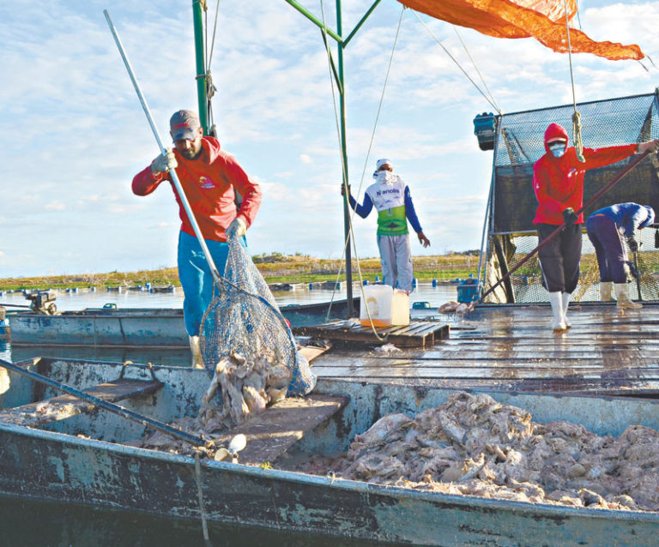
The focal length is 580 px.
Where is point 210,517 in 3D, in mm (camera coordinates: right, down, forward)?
(-694, 1426, 3383)

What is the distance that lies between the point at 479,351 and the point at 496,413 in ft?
7.71

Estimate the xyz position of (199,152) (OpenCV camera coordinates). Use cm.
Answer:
(-124, -116, 553)

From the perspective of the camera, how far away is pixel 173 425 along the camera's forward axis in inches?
176

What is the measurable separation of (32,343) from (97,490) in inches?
497

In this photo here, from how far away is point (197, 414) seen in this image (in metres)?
4.88

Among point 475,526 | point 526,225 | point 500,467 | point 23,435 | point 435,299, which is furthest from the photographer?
point 435,299

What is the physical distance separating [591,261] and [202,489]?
12.1 m

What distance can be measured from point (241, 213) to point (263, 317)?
1.23 meters

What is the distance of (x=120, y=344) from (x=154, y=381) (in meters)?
9.36

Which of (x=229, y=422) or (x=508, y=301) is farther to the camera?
(x=508, y=301)

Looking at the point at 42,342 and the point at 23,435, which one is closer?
the point at 23,435

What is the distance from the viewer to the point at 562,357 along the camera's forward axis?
5430 millimetres

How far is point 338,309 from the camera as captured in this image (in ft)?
40.6

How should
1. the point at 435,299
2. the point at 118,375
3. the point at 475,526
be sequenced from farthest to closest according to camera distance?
the point at 435,299, the point at 118,375, the point at 475,526

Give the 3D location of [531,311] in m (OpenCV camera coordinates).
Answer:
(3.21, 0.61, 9.20)

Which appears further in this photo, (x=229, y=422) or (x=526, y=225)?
(x=526, y=225)

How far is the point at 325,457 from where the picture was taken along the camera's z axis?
4.18m

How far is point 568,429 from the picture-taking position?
3637 mm

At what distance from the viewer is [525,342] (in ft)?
20.8

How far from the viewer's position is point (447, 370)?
16.8 ft

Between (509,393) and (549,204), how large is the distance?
11.2 feet

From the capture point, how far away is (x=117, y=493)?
3688mm
